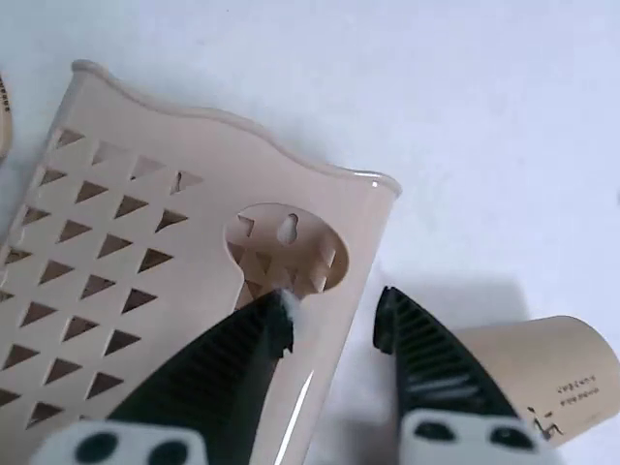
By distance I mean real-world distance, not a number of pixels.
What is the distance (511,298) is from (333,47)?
0.602 feet

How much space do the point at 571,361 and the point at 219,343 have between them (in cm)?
16.8

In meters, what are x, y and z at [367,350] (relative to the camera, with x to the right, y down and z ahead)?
(0.025, 0.067, 0.250)

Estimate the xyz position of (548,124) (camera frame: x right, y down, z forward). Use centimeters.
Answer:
(14.0, -6.7, 27.2)

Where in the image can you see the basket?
[144, 242]

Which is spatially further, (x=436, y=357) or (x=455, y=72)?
(x=455, y=72)

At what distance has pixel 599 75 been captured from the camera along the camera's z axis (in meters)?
0.279

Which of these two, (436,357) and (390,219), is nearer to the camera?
(436,357)

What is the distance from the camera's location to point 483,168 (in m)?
0.265

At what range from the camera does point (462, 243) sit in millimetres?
260

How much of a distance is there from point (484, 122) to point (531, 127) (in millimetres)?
30

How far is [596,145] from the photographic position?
0.275m

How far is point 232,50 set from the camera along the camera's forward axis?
0.832 feet

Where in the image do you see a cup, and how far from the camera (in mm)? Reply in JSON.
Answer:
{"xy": [542, 378], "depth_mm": 191}

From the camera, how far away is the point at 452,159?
264 mm

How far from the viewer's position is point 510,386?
186mm

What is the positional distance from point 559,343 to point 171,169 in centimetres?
18.9

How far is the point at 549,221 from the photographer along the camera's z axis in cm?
26.8

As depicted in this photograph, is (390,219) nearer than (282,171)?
No
